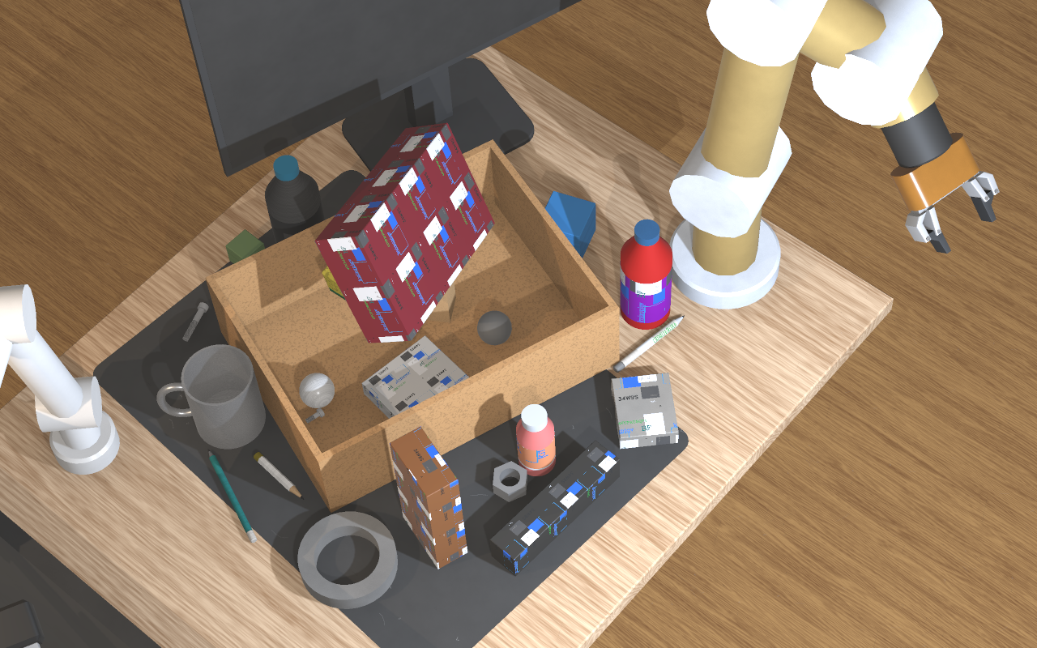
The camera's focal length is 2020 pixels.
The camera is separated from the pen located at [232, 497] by 2.39 m.
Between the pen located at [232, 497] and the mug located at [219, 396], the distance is 0.15 m.
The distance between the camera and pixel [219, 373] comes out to 2.45 m.
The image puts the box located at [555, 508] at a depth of 2.33 m.
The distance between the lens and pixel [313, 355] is 2.50 m.
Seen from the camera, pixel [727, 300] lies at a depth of 2.50 m.
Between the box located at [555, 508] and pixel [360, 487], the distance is 0.23 m.
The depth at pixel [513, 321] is 2.52 m.
